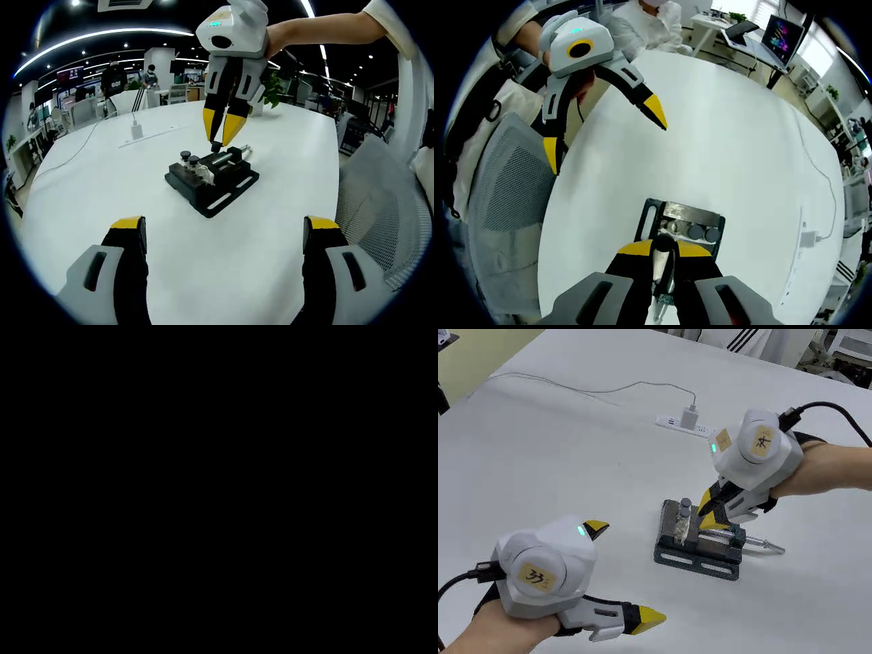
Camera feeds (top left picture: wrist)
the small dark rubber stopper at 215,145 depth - 198 millimeters
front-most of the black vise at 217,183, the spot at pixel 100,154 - The black vise at 217,183
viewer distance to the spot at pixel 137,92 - 985 millimeters
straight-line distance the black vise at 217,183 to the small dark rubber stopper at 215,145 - 71 millimeters
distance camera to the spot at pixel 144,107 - 1026 millimeters
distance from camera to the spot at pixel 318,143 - 520 millimeters
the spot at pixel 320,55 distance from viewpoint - 3062 millimeters
